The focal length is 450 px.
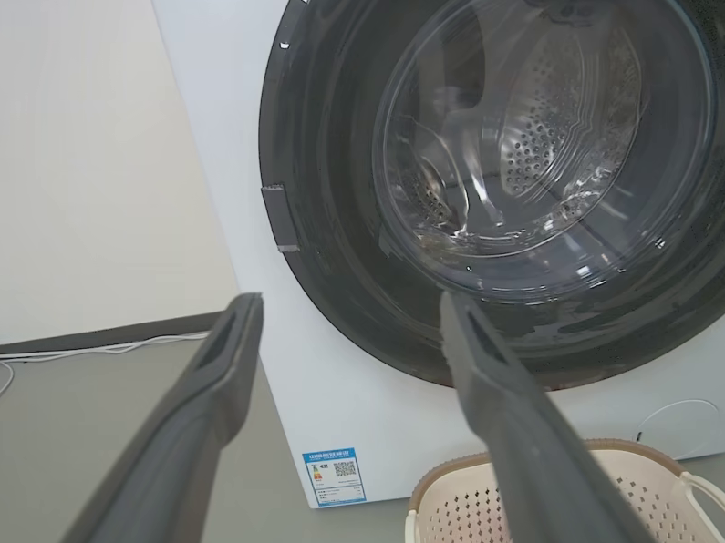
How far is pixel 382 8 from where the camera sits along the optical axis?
0.33 meters

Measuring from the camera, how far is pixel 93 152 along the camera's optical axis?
3.070ft

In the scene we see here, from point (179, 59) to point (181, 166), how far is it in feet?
2.19

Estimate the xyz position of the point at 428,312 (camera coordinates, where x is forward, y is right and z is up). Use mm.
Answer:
(447, 64, -41)

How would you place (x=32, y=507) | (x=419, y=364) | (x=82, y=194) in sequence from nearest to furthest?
(x=419, y=364), (x=32, y=507), (x=82, y=194)

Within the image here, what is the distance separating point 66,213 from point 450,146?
3.163 feet

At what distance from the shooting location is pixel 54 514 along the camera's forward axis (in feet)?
2.44

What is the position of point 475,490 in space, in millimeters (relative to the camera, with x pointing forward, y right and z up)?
(533, 130, -254)

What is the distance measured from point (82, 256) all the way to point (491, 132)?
3.390ft

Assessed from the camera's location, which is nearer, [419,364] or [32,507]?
[419,364]

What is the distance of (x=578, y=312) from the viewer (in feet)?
1.48

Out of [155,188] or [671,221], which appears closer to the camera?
[671,221]

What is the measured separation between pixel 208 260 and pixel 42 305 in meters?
0.46

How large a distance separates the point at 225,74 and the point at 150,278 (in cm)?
87.9

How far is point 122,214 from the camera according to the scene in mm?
1015

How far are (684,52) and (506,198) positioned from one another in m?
0.19

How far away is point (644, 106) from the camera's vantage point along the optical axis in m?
0.40

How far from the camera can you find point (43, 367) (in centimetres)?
111.6

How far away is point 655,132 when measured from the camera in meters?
0.41

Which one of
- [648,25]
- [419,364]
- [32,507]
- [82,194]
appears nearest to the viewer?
[648,25]

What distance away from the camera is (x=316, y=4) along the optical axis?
0.31 metres

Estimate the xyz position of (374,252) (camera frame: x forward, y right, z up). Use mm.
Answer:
(426, 10, 18)
